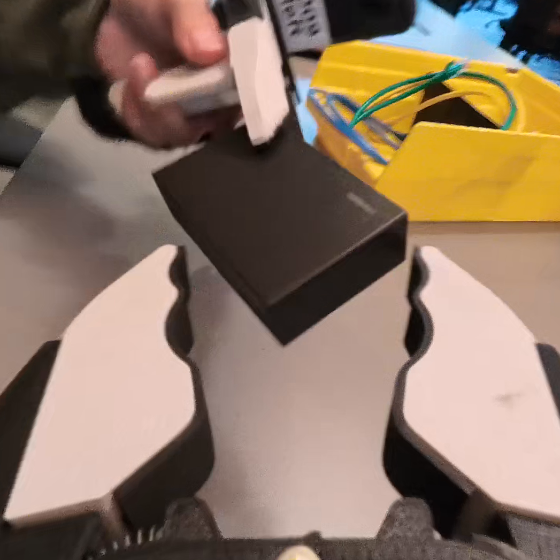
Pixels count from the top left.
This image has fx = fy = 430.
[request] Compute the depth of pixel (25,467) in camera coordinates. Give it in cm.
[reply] ~6.7 cm
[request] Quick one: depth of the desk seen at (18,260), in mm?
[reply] ~292 mm
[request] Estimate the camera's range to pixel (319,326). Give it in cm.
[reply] ~29.5 cm
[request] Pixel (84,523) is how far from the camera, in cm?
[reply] ~6.0 cm
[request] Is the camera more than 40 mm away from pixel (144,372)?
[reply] yes
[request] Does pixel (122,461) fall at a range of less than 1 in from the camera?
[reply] no
